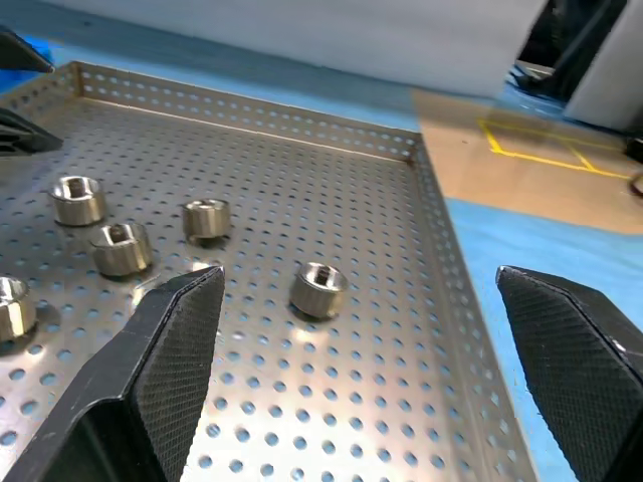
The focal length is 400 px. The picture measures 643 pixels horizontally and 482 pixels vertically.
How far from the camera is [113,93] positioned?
17.46 inches

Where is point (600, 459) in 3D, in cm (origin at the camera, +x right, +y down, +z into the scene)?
(4.8, 3.6, 6.5)

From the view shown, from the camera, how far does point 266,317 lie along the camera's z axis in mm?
264

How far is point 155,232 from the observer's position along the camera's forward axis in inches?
12.07

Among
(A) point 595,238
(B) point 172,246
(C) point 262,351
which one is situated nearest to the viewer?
(C) point 262,351

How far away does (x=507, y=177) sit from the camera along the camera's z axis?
506 mm

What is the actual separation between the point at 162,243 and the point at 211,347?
0.748 feet

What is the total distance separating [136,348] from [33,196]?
1.046 feet

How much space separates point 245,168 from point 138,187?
104mm

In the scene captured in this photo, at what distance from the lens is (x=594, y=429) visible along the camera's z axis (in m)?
0.066

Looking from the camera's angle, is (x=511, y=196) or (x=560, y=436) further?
(x=511, y=196)

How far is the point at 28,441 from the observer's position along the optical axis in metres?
0.181

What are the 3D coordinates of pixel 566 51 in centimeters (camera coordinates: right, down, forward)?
(53.0, -40.4, 81.3)

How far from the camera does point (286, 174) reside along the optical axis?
16.00 inches

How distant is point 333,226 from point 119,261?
0.575 feet

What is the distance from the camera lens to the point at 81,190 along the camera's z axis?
30.0cm

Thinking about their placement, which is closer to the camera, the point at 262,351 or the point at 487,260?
the point at 262,351

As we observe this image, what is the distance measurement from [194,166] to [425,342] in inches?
10.45

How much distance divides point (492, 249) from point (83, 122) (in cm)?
43.0

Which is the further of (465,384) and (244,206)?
(244,206)

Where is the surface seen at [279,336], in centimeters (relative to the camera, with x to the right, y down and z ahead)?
(-2.1, 5.9, 25.4)

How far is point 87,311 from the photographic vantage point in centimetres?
24.2

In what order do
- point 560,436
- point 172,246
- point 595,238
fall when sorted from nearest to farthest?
point 560,436 < point 172,246 < point 595,238
